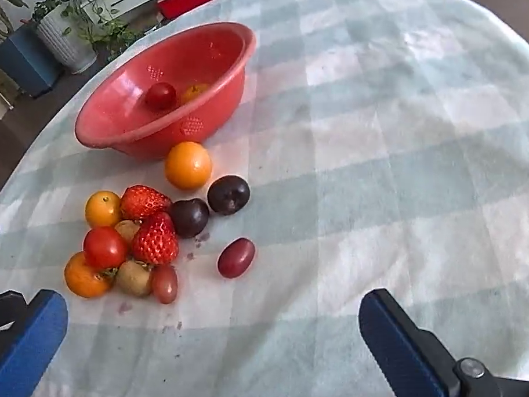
The orange near (189,166) — how wide is it in reality?
Answer: 3.7 cm.
From the camera's point of view, is the red bowl near (212,53) or the orange near (189,166) farther away?
Answer: The red bowl.
